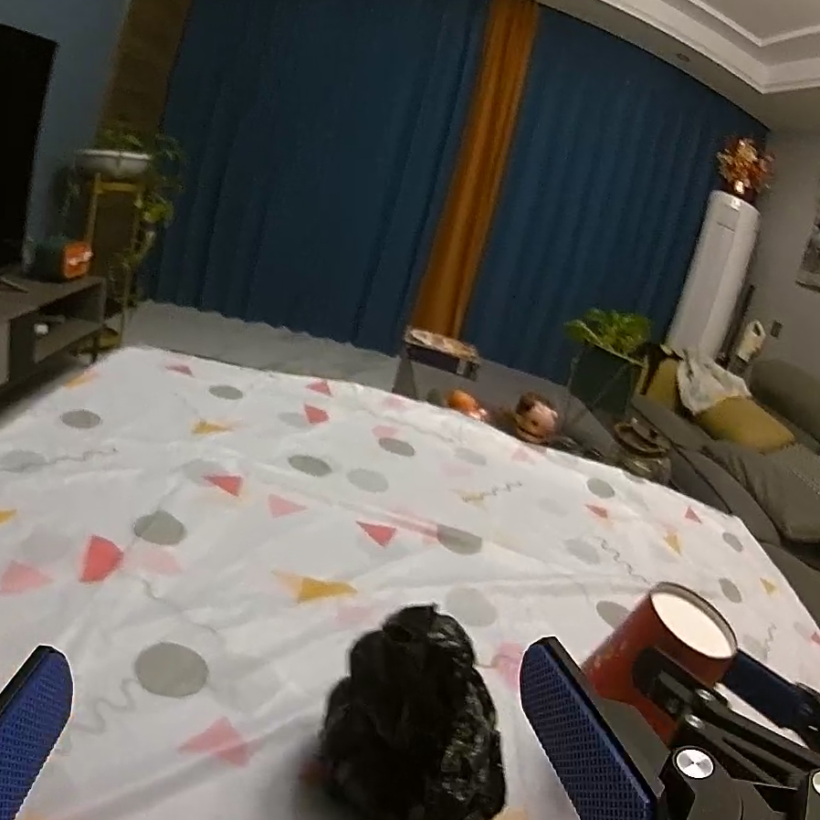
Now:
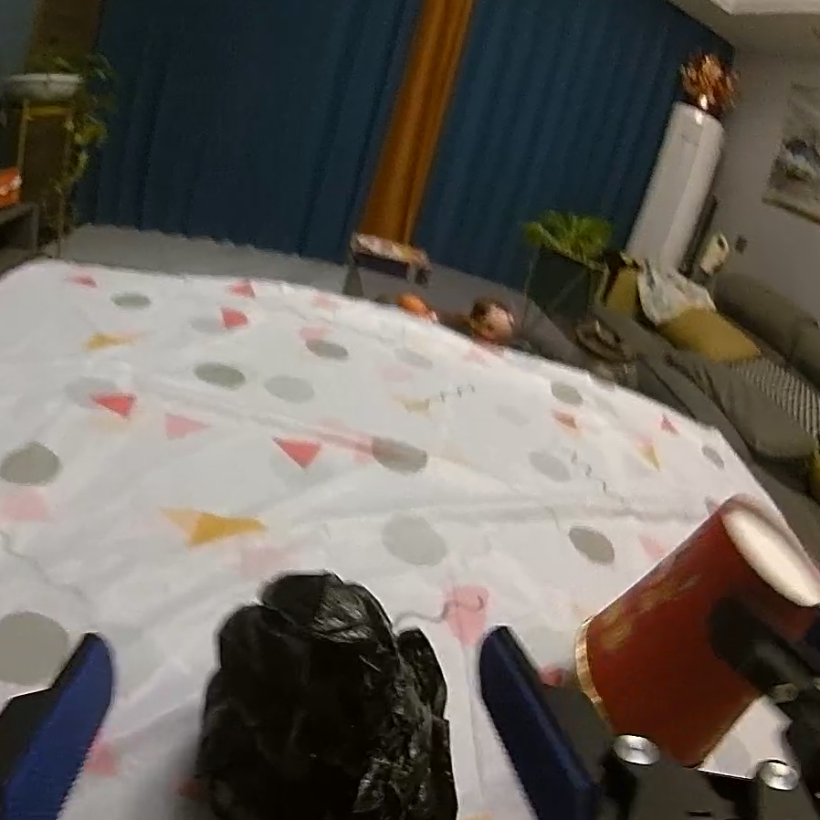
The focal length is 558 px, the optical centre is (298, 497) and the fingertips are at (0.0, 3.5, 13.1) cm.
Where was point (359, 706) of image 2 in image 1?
[449, 695]
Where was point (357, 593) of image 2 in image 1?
[449, 621]
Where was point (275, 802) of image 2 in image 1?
[386, 771]
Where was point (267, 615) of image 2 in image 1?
[392, 632]
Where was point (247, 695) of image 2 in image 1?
[368, 694]
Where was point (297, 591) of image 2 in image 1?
[413, 615]
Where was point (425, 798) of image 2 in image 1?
[484, 780]
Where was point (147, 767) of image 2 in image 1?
[270, 760]
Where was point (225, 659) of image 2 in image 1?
[354, 668]
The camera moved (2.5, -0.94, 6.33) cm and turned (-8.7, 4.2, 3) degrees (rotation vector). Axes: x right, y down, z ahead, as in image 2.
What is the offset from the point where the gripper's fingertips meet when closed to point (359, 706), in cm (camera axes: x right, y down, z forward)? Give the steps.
Same point in image 1: (449, 695)
Lens distortion: large, but it has little effect on this depth
Without the rotation = (449, 695) rotated by (8.7, -4.2, -3) degrees = (408, 595)
Disparity in y = 595 - 706 = -111 px
Pixels from centre = 595 - 497 = 98 px
Depth = (focal length * move down - pixels from centre * move ahead) / disparity = (558 * (-0.94) - 98 * 6.33) / (-111) = (-524.52 - 620.34) / (-111) = -1144.86 / (-111) = 10.3 cm
Right of the camera ≈ 1.2 cm
Down from the camera ≈ 4.1 cm
Offset = (right, down, depth) - fingertips = (1.2, 4.1, 10.3) - (0.0, 3.5, 13.1) = (1.2, 0.6, -2.8) cm
Between the fingers? maybe
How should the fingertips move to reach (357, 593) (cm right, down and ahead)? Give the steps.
Same point in image 1: (449, 621)
Lens distortion: small
Without the rotation = (449, 621) rotated by (8.7, -4.2, -3) degrees = (407, 526)
Disparity in y = 526 - 593 = -67 px
Pixels from centre = 526 - 497 = 29 px
Depth = (focal length * move down - pixels from centre * move ahead) / disparity = (558 * (-0.94) - 29 * 6.33) / (-67) = (-524.52 - 183.57) / (-67) = -708.09 / (-67) = 10.6 cm
Right of the camera = (x - centre x) * depth / focal length = (357 - 298) * 10.6 / 558 = 1.1 cm
Down from the camera = (y - centre y) * depth / focal length = (593 - 497) * 10.6 / 558 = 1.8 cm
Offset = (right, down, depth) - fingertips = (1.1, 1.8, 10.6) - (0.0, 3.5, 13.1) = (1.1, -1.7, -2.5) cm
Between the fingers? no
